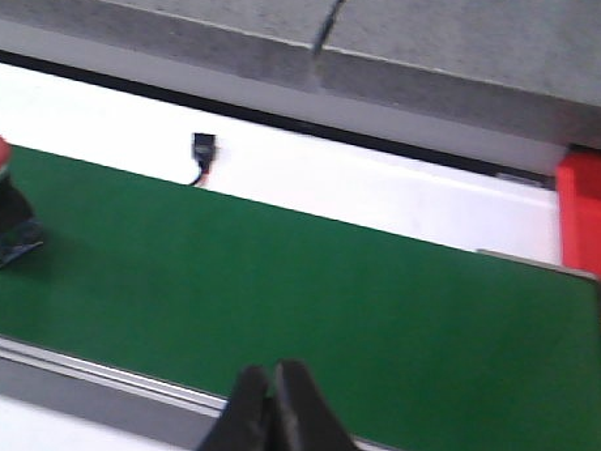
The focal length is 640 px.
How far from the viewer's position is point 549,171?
0.578 meters

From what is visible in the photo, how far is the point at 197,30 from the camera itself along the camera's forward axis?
0.550 metres

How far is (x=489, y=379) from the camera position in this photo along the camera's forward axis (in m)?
0.357

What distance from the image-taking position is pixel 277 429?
0.292 ft

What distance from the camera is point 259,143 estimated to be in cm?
58.9

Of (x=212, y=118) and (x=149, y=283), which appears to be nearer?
(x=149, y=283)

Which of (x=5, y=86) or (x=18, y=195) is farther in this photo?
(x=5, y=86)

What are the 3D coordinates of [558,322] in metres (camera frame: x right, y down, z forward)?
(0.152, 0.057, 0.389)

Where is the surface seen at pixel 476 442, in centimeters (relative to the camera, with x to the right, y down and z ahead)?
(8.9, 11.0, 33.0)

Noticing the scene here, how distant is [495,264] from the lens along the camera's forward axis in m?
0.416

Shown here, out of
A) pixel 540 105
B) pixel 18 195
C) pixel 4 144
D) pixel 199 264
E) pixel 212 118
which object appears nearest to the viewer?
pixel 4 144

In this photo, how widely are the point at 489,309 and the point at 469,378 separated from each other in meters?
0.052

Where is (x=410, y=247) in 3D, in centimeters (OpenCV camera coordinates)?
(7.1, 1.4, 41.9)

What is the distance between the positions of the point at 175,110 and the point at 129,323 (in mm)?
303

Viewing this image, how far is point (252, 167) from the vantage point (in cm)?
56.6

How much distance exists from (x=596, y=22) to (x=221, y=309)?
458mm

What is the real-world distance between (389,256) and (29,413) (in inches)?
9.62

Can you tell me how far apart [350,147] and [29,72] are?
32.7cm

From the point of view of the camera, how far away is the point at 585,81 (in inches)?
21.02

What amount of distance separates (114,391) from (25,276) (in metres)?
0.089

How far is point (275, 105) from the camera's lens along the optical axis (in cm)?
60.2

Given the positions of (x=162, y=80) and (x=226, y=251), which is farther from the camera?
(x=162, y=80)

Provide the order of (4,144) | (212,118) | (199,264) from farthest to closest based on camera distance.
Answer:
(212,118)
(199,264)
(4,144)
